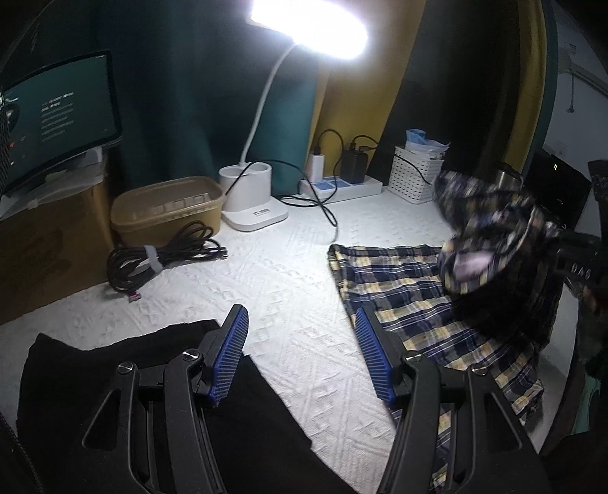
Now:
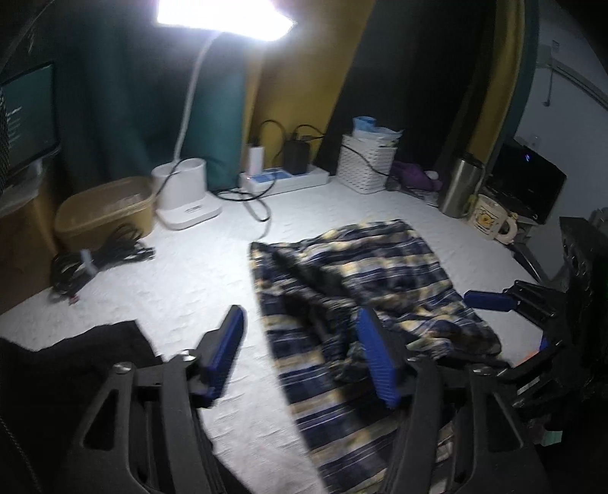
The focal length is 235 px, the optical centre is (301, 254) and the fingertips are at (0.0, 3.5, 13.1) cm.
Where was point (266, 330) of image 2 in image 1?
[354, 328]
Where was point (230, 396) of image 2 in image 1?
[325, 392]
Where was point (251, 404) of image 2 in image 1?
[346, 399]
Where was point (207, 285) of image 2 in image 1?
[288, 285]
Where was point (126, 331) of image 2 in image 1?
[205, 331]
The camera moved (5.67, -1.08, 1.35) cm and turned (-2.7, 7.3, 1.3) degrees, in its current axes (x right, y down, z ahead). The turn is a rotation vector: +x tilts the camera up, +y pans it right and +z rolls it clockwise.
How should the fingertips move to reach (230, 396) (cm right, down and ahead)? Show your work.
Same point in image 1: (325, 392)
Lens distortion: too large to triangulate
Depth by eye ~ 15.6 cm
Right of the camera ~ -5.7 cm
Down from the camera ~ 11.3 cm
From the fingertips = (right, down, depth) - fingertips = (-5.7, 11.3, 15.6) - (0.0, 3.5, 13.1) = (-5.7, 7.8, 2.5) cm
Is that point where the fingertips would close? no
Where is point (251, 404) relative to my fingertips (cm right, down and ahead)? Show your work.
Same point in image 1: (346, 399)
Lens distortion: too large to triangulate
Depth by eye ~ 15.4 cm
Right of the camera ~ -3.9 cm
Down from the camera ~ 11.8 cm
From the fingertips = (right, down, depth) - fingertips = (-3.9, 11.8, 15.4) - (0.0, 3.5, 13.1) = (-3.9, 8.3, 2.3) cm
Is that point where the fingertips would close? no
